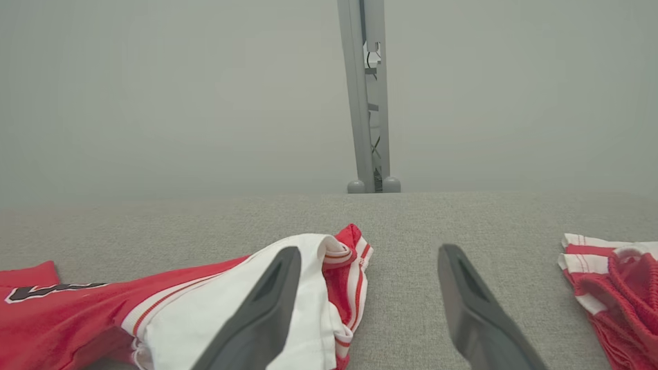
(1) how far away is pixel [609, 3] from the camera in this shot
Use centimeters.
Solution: 52.3 centimeters
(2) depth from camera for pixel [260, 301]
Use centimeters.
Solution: 8.1 centimeters
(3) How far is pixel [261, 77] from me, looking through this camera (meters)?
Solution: 0.682 meters
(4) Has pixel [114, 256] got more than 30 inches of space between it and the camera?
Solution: no
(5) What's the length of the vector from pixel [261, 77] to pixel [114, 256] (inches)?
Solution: 16.7 inches
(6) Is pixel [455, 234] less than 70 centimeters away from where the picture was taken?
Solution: yes
